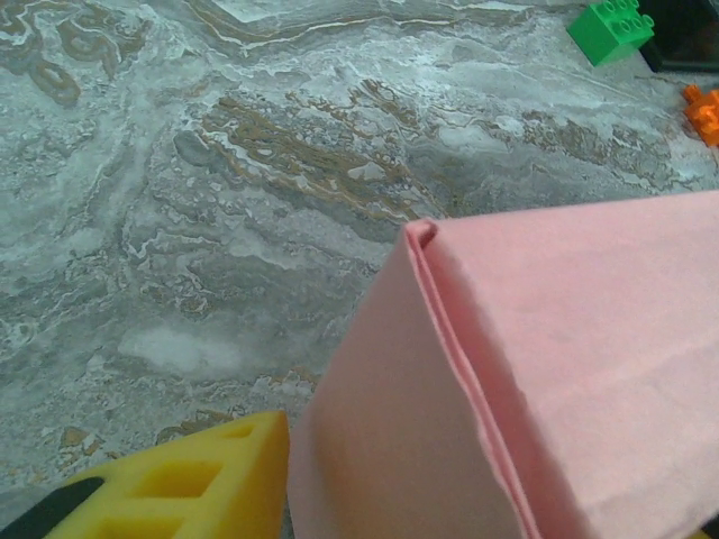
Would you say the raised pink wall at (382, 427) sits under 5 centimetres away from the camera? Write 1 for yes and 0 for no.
0

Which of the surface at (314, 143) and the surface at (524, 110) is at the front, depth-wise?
The surface at (314, 143)

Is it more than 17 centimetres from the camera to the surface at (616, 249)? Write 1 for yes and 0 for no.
0

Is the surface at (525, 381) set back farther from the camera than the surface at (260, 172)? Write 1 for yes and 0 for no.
0

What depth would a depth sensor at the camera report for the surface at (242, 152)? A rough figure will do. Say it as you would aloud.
Sixteen centimetres

